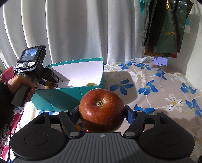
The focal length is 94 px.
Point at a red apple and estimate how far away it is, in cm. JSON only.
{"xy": [101, 110], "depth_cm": 10.1}
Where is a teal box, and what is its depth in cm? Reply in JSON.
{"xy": [63, 97], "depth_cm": 25.9}
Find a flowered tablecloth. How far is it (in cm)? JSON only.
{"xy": [158, 87], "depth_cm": 35.3}
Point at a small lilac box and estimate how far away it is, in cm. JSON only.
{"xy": [160, 60], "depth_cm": 38.2}
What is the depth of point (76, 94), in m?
0.25
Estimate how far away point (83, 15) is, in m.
0.40
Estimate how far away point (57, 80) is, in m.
0.31
